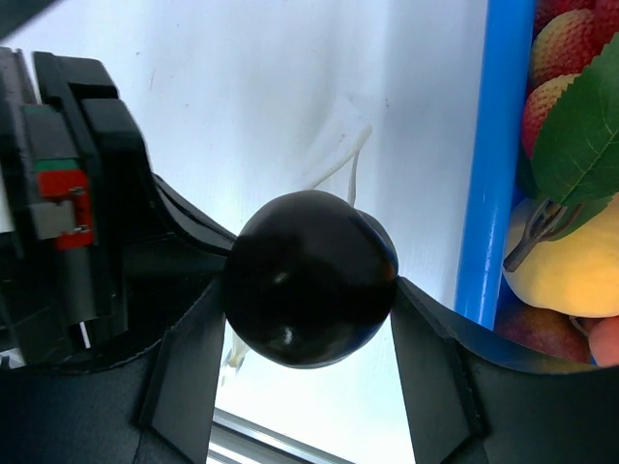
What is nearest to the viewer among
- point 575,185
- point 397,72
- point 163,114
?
point 575,185

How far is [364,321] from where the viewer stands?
125 millimetres

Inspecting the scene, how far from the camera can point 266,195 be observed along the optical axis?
1.113ft

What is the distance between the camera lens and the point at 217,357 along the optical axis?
0.409 feet

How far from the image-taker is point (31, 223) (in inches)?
2.85

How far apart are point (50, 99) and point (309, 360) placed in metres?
0.104

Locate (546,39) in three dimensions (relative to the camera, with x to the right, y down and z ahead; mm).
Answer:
(99, -84, 159)

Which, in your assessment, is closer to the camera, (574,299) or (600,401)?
(600,401)

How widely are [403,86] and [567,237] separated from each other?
160mm

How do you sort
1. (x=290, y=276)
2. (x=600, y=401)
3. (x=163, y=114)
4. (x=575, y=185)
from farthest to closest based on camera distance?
(x=163, y=114), (x=575, y=185), (x=290, y=276), (x=600, y=401)

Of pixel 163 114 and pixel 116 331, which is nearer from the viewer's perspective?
pixel 116 331

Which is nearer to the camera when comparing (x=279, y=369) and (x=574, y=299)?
(x=574, y=299)

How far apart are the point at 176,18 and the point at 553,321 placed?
0.389 metres

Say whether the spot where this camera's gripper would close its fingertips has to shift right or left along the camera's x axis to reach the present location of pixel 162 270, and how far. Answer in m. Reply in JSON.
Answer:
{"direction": "left", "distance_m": 0.053}

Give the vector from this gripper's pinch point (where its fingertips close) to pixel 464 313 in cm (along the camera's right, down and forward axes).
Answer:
(7.3, 1.7, 2.7)

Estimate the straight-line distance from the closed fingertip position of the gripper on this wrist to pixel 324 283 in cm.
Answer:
3.1

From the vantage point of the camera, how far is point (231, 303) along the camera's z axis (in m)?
0.131

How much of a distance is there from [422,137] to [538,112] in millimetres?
146

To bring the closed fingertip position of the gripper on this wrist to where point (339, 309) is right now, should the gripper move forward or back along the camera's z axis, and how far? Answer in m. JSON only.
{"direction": "back", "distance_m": 0.028}

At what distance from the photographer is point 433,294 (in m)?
0.302

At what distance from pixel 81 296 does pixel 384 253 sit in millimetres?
89

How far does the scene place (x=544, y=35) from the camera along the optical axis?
0.161 meters

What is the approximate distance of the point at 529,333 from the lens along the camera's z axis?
23.3cm

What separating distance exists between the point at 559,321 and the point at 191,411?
0.225m

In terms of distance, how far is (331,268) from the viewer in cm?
11.9

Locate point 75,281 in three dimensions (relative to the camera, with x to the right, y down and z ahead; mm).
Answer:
(-56, 11, 88)

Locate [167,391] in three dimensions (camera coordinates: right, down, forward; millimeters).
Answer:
(-32, 34, 83)
